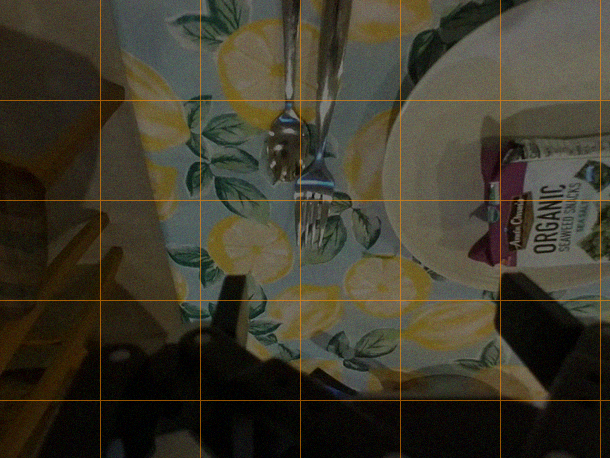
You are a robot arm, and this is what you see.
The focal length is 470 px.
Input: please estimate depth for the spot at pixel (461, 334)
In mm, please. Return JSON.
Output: {"answer_mm": 448}
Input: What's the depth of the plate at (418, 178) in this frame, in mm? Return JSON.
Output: {"answer_mm": 328}
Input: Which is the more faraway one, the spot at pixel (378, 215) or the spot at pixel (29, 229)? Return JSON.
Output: {"answer": "spot at pixel (29, 229)"}
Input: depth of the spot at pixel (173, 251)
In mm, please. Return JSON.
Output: {"answer_mm": 409}
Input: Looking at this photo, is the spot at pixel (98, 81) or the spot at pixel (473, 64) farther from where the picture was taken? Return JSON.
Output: {"answer": "spot at pixel (98, 81)"}
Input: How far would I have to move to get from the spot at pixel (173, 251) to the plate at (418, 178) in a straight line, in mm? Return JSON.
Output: {"answer_mm": 218}
